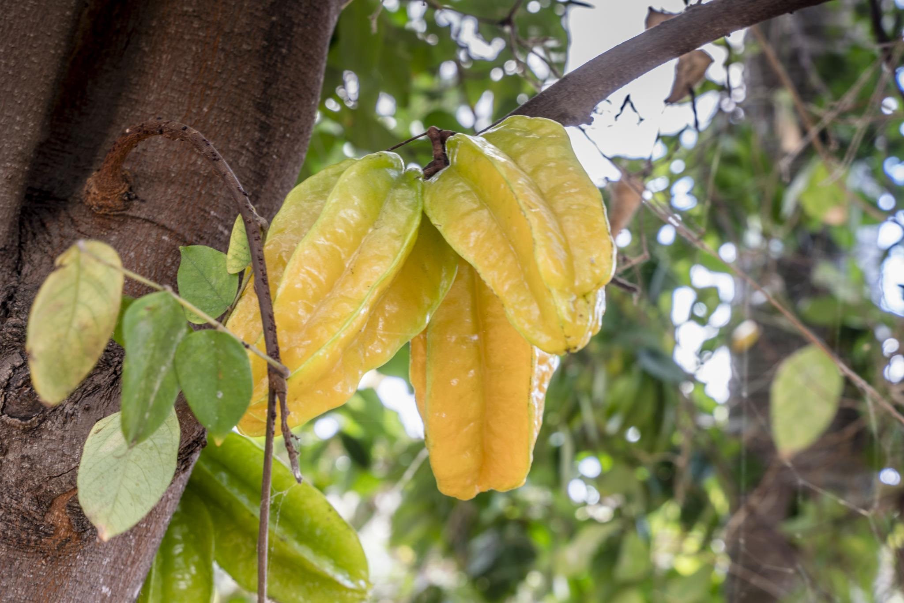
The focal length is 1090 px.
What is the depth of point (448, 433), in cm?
43.6
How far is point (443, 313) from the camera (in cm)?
44.4
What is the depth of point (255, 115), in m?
0.477
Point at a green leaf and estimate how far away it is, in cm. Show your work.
Pixel: (72, 318)
Edges: (43, 401), (99, 242)
Span in pixels = sqrt((99 - 43)**2 + (401 - 242)**2) = 169 px
Physical span ~ 5.0 cm
Distance from the camera = focal length * physical span / span in pixels = 1090 * 5.0 / 169 = 32.2 cm
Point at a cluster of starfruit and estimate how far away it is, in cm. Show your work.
Pixel: (439, 292)
Edges: (255, 379), (605, 211)
Span in pixels = sqrt((605 - 255)**2 + (379 - 211)**2) = 388 px
Physical span ~ 14.8 cm
Distance from the camera = focal length * physical span / span in pixels = 1090 * 14.8 / 388 = 41.6 cm
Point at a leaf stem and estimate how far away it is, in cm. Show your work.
Pixel: (182, 303)
Edges: (77, 241), (285, 366)
Span in pixels = sqrt((285 - 77)**2 + (366 - 241)**2) = 243 px
Physical span ~ 7.6 cm
Distance from the camera = focal length * physical span / span in pixels = 1090 * 7.6 / 243 = 34.1 cm
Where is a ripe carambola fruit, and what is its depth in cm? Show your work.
Pixel: (342, 269)
Edges: (258, 409), (400, 158)
Span in pixels = sqrt((400 - 258)**2 + (409 - 158)**2) = 288 px
Physical span ~ 10.6 cm
Distance from the camera = focal length * physical span / span in pixels = 1090 * 10.6 / 288 = 40.1 cm
